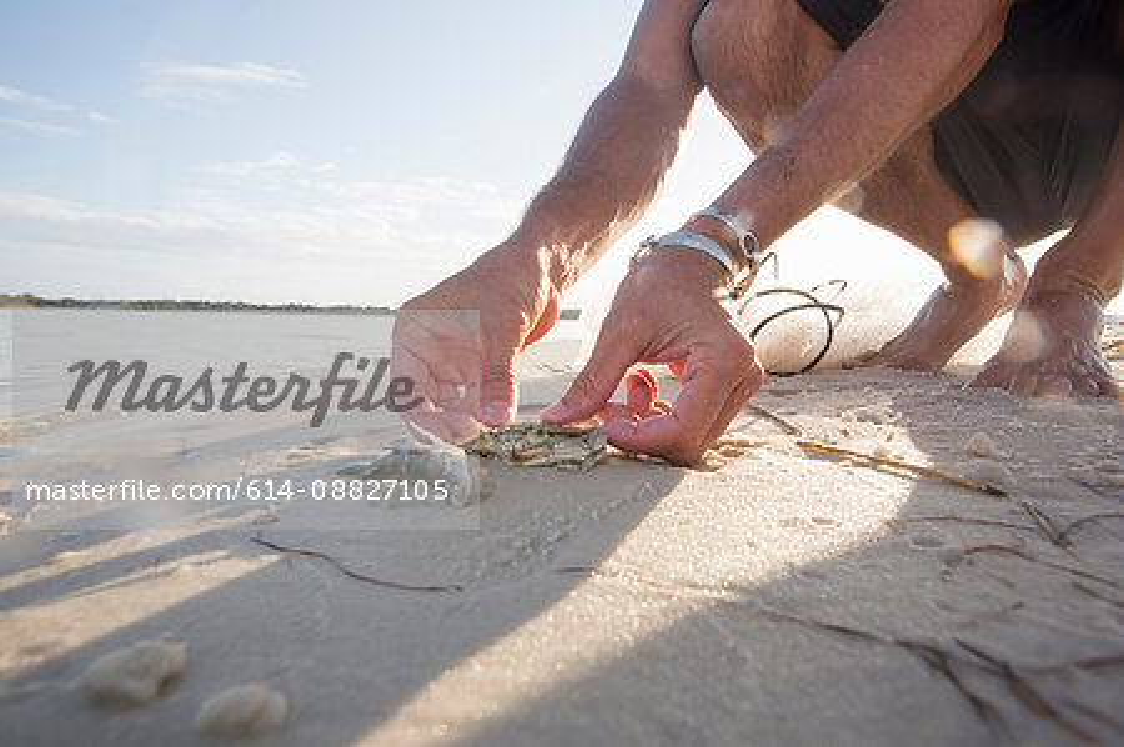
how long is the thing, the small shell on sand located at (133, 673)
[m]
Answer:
0.036 metres
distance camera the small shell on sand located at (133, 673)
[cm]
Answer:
25.6 centimetres
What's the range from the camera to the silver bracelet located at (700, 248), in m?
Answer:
0.475 metres
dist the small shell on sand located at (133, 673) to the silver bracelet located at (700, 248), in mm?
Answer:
364 millimetres
